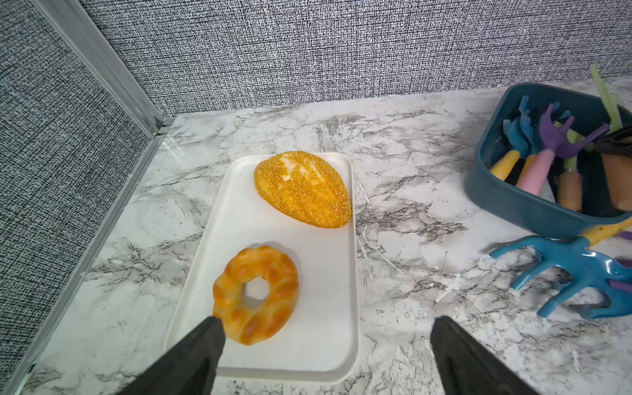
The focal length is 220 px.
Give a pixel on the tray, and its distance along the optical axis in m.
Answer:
(325, 274), 0.283 m

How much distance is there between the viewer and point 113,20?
40.2 cm

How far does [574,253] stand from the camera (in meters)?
0.263

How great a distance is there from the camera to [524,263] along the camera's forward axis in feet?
0.901

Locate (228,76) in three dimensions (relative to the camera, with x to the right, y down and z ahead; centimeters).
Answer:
(-20.5, -25.2, 47.7)

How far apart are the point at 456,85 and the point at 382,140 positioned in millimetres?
242

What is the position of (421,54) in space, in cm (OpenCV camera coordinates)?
(20.0, -28.0, 45.0)

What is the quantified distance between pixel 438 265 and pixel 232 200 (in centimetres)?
31.4

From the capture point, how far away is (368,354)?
23.7 cm

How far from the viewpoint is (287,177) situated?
30.7cm

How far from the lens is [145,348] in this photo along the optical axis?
0.840 ft

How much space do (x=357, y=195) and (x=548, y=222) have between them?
0.766 ft

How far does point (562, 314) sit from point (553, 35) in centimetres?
48.9

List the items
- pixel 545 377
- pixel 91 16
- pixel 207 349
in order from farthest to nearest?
pixel 91 16 > pixel 545 377 > pixel 207 349

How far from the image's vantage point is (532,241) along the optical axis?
0.274 m

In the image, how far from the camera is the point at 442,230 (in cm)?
30.6

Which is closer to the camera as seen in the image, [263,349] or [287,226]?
[263,349]

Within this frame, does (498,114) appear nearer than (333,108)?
Yes
